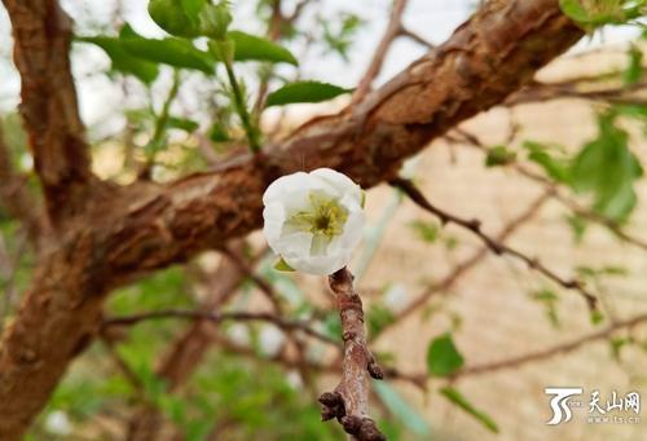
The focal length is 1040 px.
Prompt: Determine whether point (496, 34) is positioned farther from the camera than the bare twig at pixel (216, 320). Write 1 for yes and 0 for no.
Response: 0

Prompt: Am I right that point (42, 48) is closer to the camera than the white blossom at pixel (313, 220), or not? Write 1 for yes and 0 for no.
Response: 0

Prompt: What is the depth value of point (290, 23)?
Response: 60.9cm

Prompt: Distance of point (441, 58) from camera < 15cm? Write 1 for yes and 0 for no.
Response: 0

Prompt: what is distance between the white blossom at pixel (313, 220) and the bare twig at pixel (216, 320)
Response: 21.6cm

